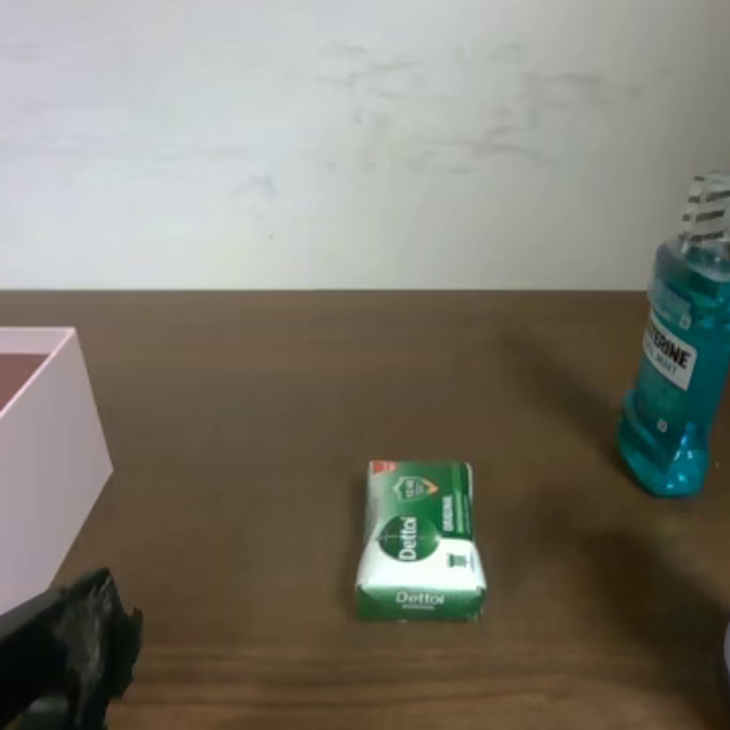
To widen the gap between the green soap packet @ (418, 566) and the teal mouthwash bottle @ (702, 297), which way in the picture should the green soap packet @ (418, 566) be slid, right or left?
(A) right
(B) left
B
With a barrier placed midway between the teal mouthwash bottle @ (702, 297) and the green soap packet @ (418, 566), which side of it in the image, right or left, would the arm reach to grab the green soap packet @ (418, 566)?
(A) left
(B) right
A
